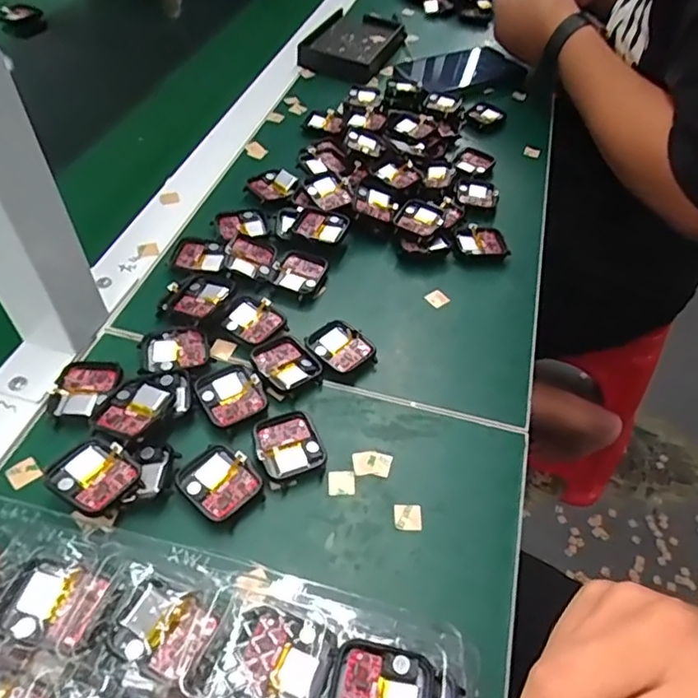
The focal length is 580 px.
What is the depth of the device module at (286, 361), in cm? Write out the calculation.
Endpoints: (263, 382), (313, 355)
Actual size ≈ 3.8 cm
Size in the image = √((313 - 263)² + (382 - 355)²) = 57 px
Depth = focal length × actual size / size in the image = 580 × 3.8 / 57 = 38.7 cm
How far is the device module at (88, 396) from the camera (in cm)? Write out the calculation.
Endpoints: (112, 362), (56, 424)
Actual size ≈ 5.2 cm
Size in the image = √((112 - 56)² + (424 - 362)²) = 84 px
Depth = focal length × actual size / size in the image = 580 × 5.2 / 84 = 35.9 cm
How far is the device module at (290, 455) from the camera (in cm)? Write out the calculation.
Endpoints: (266, 419), (294, 484)
Actual size ≈ 4.3 cm
Size in the image = √((294 - 266)² + (484 - 419)²) = 71 px
Depth = focal length × actual size / size in the image = 580 × 4.3 / 71 = 35.1 cm
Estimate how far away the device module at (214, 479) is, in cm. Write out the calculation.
Endpoints: (190, 502), (247, 457)
Actual size ≈ 4.2 cm
Size in the image = √((247 - 190)² + (502 - 457)²) = 73 px
Depth = focal length × actual size / size in the image = 580 × 4.2 / 73 = 33.4 cm
